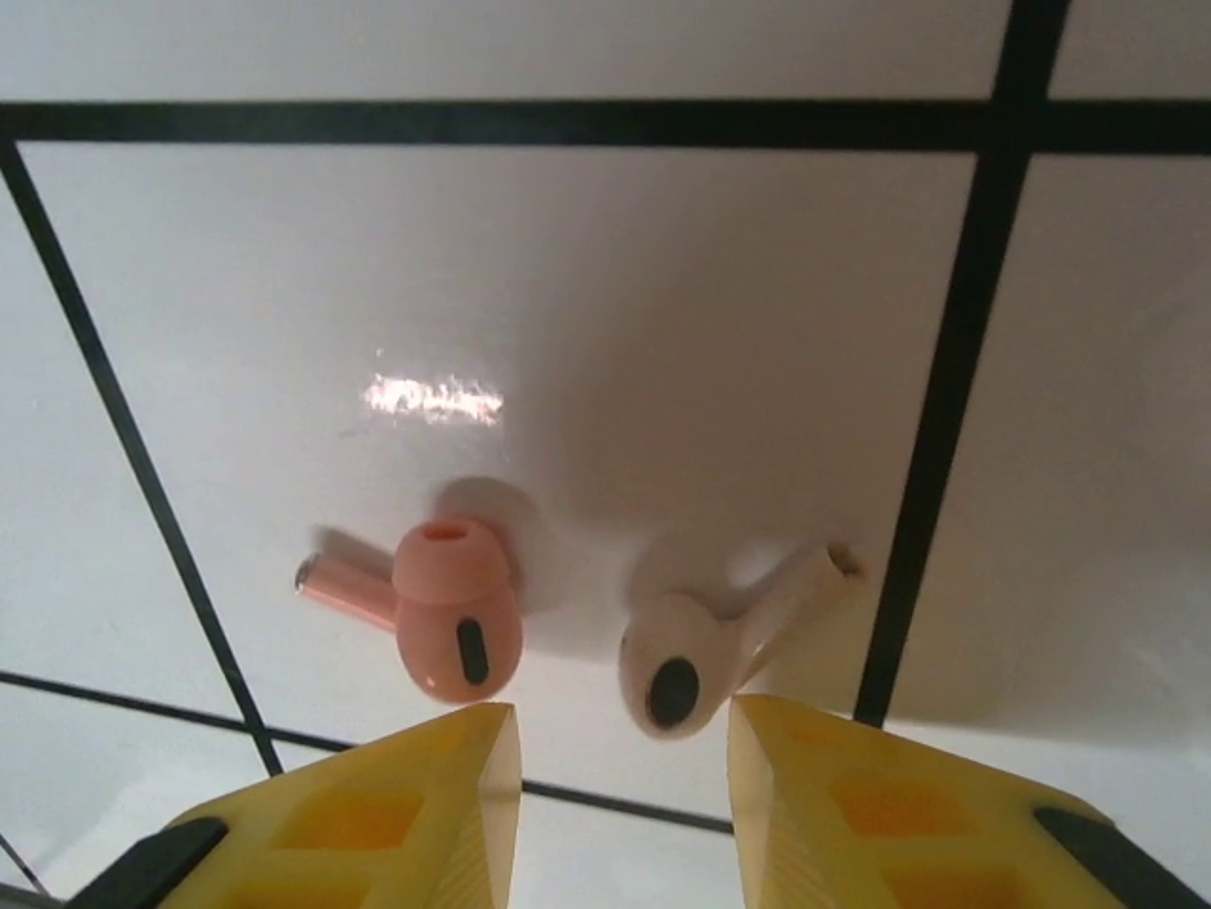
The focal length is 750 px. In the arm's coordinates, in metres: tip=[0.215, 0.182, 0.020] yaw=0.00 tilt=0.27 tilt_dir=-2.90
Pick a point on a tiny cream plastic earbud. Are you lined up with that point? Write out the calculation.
Tiny cream plastic earbud: pixel (684, 661)
Where the gripper would land: (623, 733)
Gap right in the image: about 0.007 m
Gap up in the image: about 0.012 m
Image right, in the arm's axes = (cos(yaw), sin(yaw)) = (cos(0.00), sin(0.00)) = (1.000, 0.000)
Image up, in the arm's axes = (-sin(yaw), cos(yaw)) = (0.000, 1.000)
Move = gap right * image right + gap up * image up = 0.007 * (1.000, 0.000) + 0.012 * (0.000, 1.000) = (0.007, 0.012) m
New position = tip + move = (0.215, 0.182) + (0.007, 0.012) = (0.222, 0.194) m
Distance to move = sqrt(0.007^2 + 0.012^2) = 0.014 m
Lined up (within 0.02 m)? 0.014 < 0.02, so yes
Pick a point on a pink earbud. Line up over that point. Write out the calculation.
Pink earbud: pixel (447, 601)
Where the gripper would land: (623, 733)
Gap right in the image: about -0.021 m
Gap up in the image: about 0.018 m
Image right, in the arm's axes = (cos(yaw), sin(yaw)) = (cos(0.00), sin(0.00)) = (1.000, 0.000)
Image up, in the arm's axes = (-sin(yaw), cos(yaw)) = (0.000, 1.000)
Move = gap right * image right + gap up * image up = -0.021 * (1.000, 0.000) + 0.018 * (0.000, 1.000) = (-0.021, 0.018) m
New position = tip + move = (0.215, 0.182) + (-0.021, 0.018) = (0.194, 0.200) m
Distance to move = sqrt((-0.021)^2 + 0.018^2) = 0.028 m
Lined up to begin with (within 0.02 m)? 0.028 >= 0.02, so no
